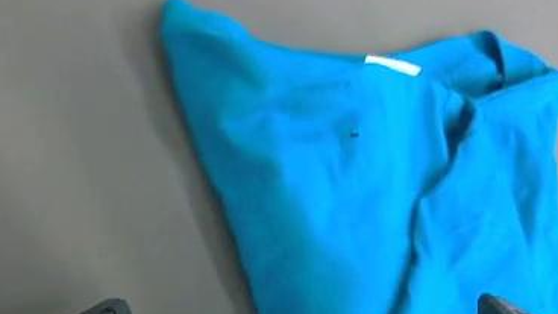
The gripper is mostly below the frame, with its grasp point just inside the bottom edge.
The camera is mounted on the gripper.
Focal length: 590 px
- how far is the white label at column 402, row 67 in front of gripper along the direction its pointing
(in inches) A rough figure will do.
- 4 in
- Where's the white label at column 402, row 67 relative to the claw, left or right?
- right
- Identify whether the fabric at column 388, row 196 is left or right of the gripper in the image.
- right
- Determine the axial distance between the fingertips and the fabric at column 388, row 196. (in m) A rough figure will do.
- 0.06 m
